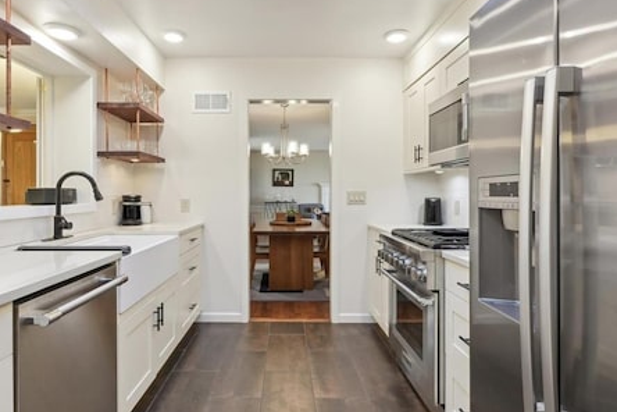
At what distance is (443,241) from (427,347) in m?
0.57

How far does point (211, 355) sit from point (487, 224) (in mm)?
2245

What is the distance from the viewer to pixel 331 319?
3523 millimetres

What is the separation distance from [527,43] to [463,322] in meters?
1.24

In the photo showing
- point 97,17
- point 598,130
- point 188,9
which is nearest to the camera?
point 598,130

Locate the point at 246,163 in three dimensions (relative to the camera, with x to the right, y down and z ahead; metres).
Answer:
(-0.59, -0.40, 3.39)

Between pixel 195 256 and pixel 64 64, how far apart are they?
5.67 ft

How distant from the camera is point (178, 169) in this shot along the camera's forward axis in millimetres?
3373

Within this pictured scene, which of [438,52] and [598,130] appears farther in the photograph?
[438,52]

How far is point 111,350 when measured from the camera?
1.55 metres

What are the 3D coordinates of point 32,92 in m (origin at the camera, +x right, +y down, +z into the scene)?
(-2.05, -0.84, 2.55)

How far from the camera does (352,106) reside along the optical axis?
348 cm

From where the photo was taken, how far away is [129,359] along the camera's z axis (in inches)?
69.9

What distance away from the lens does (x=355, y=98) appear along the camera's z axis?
3.48 metres

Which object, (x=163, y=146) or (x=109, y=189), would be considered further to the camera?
(x=163, y=146)

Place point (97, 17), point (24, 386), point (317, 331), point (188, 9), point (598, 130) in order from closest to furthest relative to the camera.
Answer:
1. point (598, 130)
2. point (24, 386)
3. point (97, 17)
4. point (188, 9)
5. point (317, 331)

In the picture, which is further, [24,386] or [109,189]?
[109,189]

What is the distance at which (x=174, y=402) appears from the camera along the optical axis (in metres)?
2.12

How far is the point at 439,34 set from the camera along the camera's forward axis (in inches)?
104

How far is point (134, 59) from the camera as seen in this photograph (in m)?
2.54

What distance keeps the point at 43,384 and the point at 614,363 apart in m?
1.45

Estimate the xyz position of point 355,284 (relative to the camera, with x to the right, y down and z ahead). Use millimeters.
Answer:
(410, 713, 3515)

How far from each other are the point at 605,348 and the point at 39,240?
7.68ft
